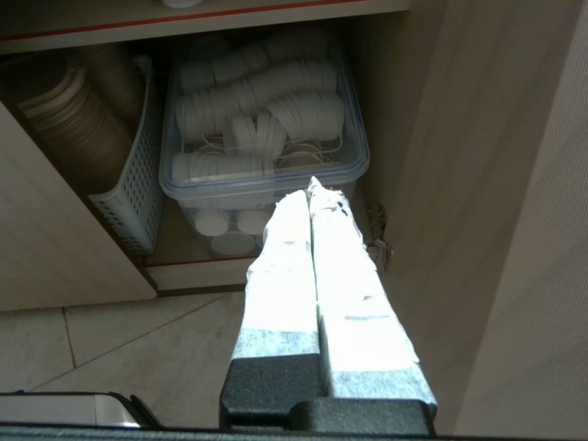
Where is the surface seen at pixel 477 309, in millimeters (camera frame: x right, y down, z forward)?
(167, 81, 366)

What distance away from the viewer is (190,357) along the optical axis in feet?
2.333

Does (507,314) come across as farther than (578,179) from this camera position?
Yes

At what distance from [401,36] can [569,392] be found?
1.170 ft

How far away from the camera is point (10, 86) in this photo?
50.0 centimetres

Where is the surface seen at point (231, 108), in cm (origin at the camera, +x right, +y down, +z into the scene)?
(-10.4, -18.4, 64.9)

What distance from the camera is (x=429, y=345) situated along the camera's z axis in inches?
19.76

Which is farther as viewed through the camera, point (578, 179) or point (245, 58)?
point (245, 58)

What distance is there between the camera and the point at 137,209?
657 mm

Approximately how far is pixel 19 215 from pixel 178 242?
289 millimetres

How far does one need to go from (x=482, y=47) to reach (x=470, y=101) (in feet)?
0.140

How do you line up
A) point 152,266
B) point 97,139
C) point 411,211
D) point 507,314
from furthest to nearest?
point 152,266 > point 97,139 > point 411,211 > point 507,314

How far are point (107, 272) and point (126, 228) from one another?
3.14 inches

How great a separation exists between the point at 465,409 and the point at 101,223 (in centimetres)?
49.2

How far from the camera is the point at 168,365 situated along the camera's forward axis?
704 mm

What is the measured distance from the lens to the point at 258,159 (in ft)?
1.924

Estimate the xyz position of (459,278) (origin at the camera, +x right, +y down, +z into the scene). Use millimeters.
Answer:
(160, 56, 389)

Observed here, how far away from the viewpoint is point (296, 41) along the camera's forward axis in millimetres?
711

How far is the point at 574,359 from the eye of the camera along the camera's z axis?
254mm

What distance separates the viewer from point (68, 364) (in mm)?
710

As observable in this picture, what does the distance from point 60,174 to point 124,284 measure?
0.288 m

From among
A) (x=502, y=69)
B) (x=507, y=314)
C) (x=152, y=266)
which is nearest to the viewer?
(x=502, y=69)

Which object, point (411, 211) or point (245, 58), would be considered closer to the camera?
point (411, 211)
